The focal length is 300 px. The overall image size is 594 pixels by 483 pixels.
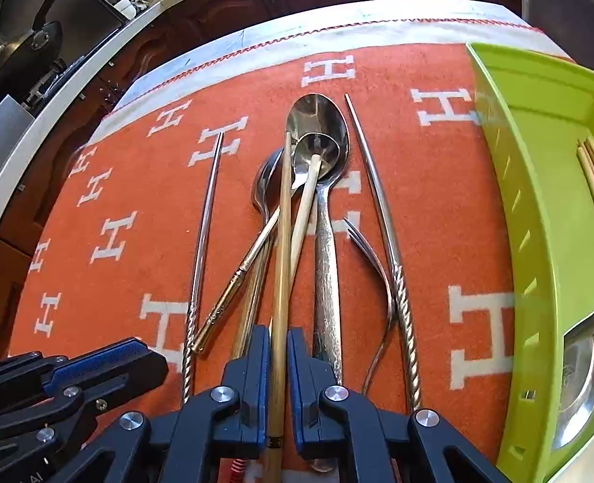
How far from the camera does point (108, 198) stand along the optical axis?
0.820 ft

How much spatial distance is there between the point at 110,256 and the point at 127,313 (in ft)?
0.207

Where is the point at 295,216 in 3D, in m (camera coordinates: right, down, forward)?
(-0.001, -0.014, 0.162)

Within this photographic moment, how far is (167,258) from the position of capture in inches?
7.14

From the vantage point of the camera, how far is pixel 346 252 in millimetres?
145

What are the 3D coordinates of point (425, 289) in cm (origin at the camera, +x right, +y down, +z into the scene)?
(5.9, 2.1, 12.4)

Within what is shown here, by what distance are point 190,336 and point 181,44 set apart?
0.997 meters

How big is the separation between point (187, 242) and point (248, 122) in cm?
11.2

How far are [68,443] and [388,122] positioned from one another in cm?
23.2

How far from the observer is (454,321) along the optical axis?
4.44 inches

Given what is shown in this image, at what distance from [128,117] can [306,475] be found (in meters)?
0.445

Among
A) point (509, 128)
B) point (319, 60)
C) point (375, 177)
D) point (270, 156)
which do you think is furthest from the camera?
point (319, 60)

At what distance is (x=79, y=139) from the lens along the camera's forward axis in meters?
0.448

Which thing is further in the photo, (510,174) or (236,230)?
(236,230)

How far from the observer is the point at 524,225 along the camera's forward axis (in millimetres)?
96

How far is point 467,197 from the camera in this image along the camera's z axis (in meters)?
0.138

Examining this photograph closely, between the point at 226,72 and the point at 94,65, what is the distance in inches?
17.11

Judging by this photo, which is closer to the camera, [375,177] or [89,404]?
[89,404]

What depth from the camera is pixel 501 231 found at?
0.123 m

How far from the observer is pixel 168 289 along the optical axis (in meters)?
0.169

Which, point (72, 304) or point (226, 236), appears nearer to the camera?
point (226, 236)

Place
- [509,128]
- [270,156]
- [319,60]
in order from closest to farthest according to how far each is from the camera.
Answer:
[509,128], [270,156], [319,60]

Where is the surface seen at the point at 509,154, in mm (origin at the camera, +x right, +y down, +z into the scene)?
(101, -43, 108)
